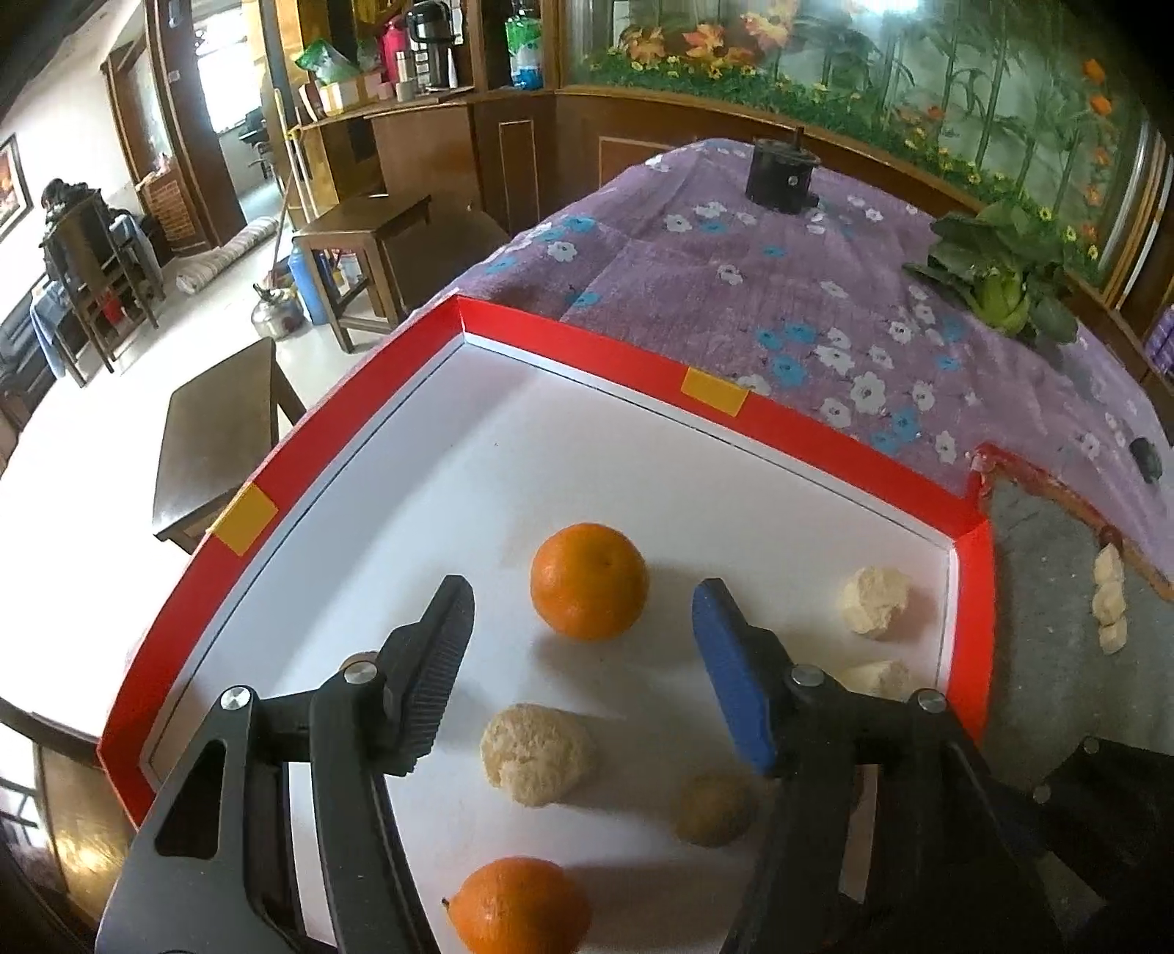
the orange fruit @ 588,577 distance to camera (inches)	4.5
the orange fruit @ 588,577 real width (inches)	1.3
the beige chunk @ 536,750 camera range (inches)	3.8
the red-rimmed white tray range from camera (inches)	7.1
